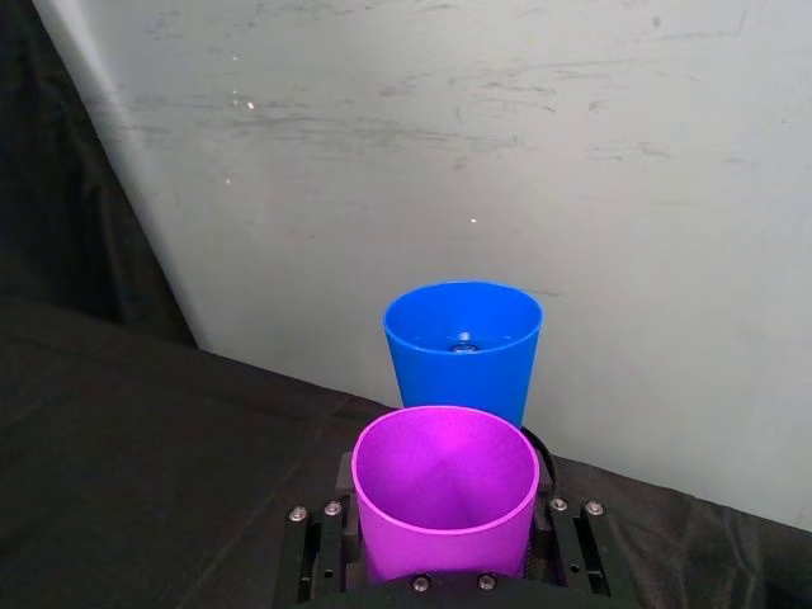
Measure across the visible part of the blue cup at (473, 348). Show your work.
Actual span ≈ 5.8 cm
Edges: (386, 334), (533, 359)
Span in the image = √((533 - 386)² + (359 - 334)²) = 149 px
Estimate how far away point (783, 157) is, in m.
0.449
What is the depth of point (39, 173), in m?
0.725
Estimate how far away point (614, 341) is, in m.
0.625
